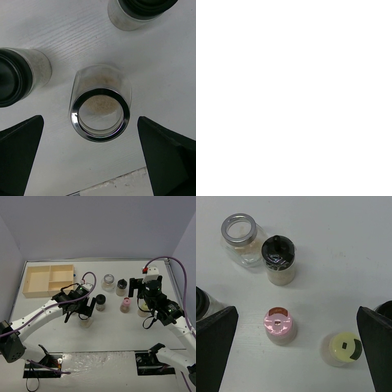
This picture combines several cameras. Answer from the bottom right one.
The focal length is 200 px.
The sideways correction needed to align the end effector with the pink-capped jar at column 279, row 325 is 2.7 centimetres to the left.
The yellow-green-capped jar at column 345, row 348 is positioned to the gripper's right.
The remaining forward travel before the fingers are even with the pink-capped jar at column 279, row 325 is 7.6 centimetres.
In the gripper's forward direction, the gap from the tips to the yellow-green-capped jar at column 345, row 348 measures 4.4 centimetres.
